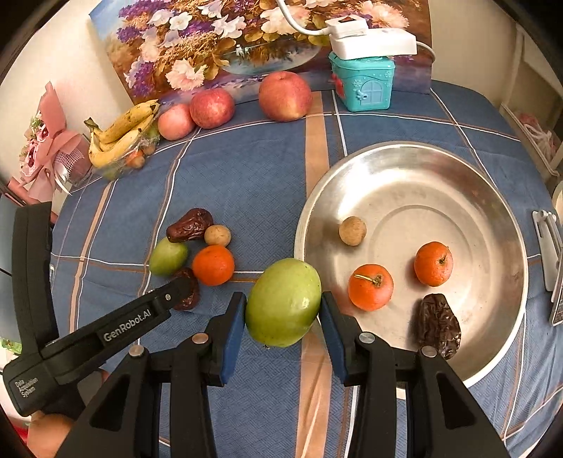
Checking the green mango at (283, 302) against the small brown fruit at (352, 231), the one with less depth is the green mango.
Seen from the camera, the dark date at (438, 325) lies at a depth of 12 cm.
